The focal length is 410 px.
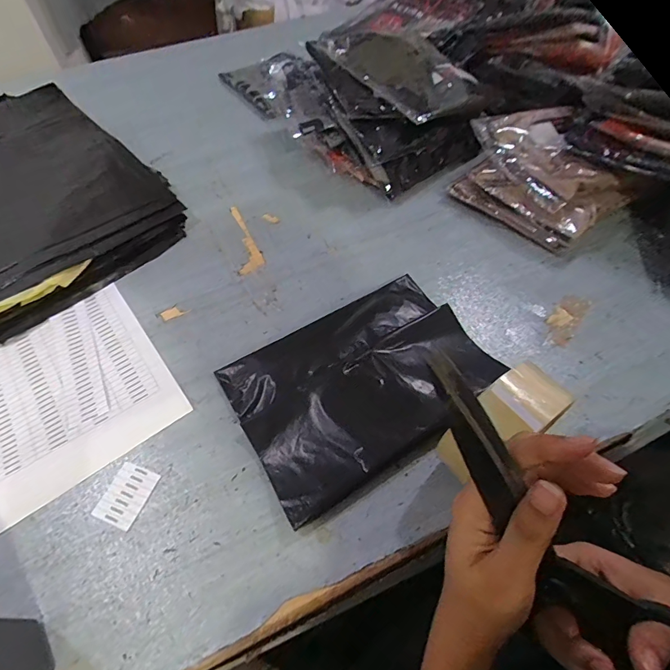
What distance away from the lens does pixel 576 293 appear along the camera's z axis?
525 mm

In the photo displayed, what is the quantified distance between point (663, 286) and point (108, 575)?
27.23 inches

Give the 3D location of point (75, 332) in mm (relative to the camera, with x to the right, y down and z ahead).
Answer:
(-333, -3, 527)

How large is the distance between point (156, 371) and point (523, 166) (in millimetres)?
566

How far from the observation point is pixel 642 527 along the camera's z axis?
85.1 centimetres

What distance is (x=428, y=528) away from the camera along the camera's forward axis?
0.374 m

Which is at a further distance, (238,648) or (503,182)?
(503,182)

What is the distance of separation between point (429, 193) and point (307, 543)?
543mm

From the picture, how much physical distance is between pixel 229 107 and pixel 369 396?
74.8 centimetres

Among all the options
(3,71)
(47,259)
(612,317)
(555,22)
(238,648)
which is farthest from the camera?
(3,71)

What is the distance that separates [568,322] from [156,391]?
49.9 centimetres

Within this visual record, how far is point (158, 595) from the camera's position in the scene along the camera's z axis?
35.8 centimetres

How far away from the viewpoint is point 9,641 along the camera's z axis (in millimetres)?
310

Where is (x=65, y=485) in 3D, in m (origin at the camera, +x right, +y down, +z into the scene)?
(-0.271, 0.152, 0.414)

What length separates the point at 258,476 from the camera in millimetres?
412

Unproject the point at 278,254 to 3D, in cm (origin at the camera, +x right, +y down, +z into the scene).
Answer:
(-8.3, -11.7, 60.0)

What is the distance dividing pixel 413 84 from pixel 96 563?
70.9 centimetres

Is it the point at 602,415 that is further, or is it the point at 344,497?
the point at 602,415

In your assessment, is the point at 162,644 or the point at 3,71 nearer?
the point at 162,644

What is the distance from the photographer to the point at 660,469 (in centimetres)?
86.6

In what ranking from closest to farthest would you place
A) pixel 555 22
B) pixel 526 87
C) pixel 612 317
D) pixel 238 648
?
pixel 238 648 < pixel 612 317 < pixel 526 87 < pixel 555 22

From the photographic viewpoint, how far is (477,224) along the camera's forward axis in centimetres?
62.4

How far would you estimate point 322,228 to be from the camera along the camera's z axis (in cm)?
62.7
